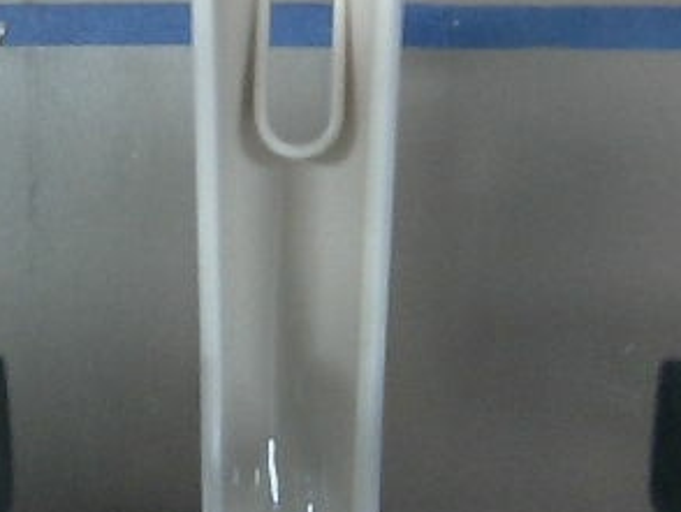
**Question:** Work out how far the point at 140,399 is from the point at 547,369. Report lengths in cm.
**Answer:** ~9.2 cm.

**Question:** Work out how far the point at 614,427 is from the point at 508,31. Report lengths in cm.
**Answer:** ~9.0 cm.

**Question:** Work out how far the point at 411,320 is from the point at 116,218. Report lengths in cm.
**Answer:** ~7.2 cm.

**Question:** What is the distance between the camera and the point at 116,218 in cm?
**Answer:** ~24.8 cm.

